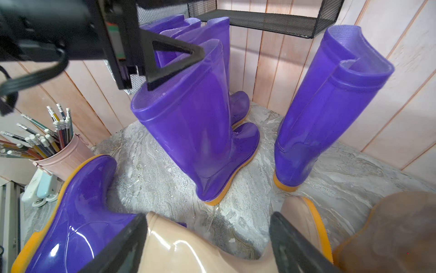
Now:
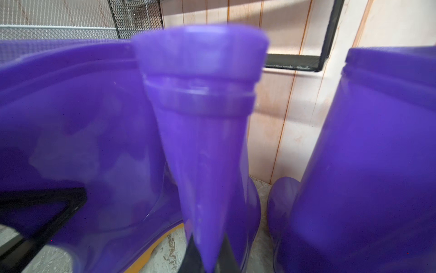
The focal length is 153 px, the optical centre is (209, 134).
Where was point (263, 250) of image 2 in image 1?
[272, 147]
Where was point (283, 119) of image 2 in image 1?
[303, 66]
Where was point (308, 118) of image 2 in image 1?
hidden
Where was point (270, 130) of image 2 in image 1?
[292, 75]
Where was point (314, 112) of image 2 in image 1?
hidden
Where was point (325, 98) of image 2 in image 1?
hidden
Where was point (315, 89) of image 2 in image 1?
hidden
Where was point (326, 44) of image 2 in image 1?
[317, 24]
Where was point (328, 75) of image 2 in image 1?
hidden
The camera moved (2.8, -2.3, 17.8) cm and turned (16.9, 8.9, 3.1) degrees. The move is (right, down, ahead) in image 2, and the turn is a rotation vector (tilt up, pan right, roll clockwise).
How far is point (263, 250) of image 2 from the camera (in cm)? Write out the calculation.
In image 1: (272, 147)
Lens distortion: small, but non-square pixels can throw off triangulation
Depth by eye ≈ 25.0 cm
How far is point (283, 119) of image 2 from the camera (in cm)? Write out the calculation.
In image 1: (303, 66)
Lens distortion: small, but non-square pixels can throw off triangulation
Depth by eye ≈ 32.6 cm
